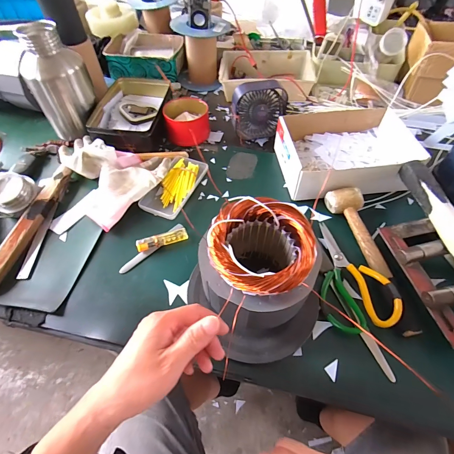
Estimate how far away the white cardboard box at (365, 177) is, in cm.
57.9
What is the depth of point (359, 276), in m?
0.429
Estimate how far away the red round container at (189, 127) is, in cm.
66.4
